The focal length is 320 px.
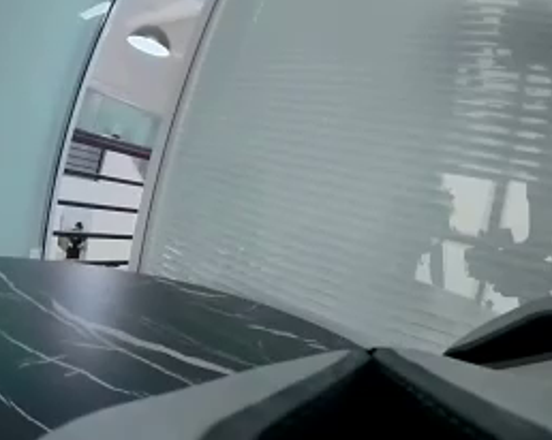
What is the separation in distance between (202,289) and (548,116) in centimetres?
69.4

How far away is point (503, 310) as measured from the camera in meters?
0.41

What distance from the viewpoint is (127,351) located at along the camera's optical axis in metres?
0.37

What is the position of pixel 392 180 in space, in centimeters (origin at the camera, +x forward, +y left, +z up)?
(53.7, -20.2, 7.0)

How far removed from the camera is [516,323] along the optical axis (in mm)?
169

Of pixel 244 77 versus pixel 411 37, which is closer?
pixel 411 37

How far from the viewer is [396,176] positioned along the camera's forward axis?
533mm

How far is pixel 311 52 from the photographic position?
66.2 centimetres

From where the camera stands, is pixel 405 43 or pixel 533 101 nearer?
pixel 533 101

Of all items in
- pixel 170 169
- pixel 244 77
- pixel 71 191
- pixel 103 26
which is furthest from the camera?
pixel 71 191

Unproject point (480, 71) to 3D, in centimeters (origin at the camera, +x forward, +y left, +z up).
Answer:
(45.0, -34.4, 26.4)

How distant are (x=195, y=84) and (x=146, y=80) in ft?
8.01

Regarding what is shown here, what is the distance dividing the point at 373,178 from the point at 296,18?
452 millimetres

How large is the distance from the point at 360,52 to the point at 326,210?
0.33 m

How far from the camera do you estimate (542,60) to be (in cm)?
38.4

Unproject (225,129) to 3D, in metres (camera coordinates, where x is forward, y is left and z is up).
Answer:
(0.787, 0.127, 0.218)

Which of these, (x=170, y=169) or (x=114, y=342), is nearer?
(x=114, y=342)

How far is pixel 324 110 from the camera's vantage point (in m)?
0.63

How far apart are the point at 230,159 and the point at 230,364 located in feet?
1.62

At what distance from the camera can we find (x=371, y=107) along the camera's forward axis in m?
0.57

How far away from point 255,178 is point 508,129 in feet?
1.69

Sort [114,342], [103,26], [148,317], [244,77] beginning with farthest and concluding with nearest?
[103,26], [244,77], [148,317], [114,342]

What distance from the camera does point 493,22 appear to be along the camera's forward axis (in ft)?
1.43
